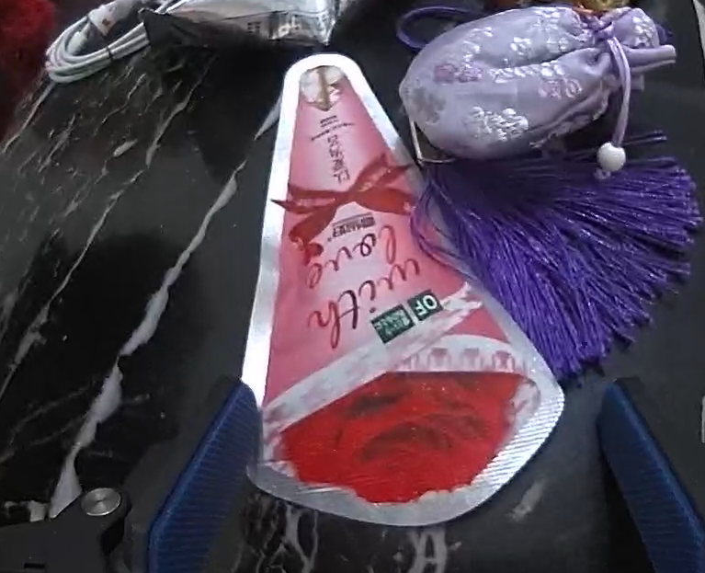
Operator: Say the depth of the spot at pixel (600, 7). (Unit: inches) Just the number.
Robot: 6
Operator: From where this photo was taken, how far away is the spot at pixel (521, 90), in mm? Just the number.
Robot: 130
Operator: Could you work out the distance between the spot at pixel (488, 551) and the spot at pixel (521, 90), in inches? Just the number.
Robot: 4
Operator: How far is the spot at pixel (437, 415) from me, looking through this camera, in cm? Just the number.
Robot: 12
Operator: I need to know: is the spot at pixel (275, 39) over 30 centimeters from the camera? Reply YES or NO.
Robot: NO.
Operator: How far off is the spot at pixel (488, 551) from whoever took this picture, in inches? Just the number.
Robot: 4
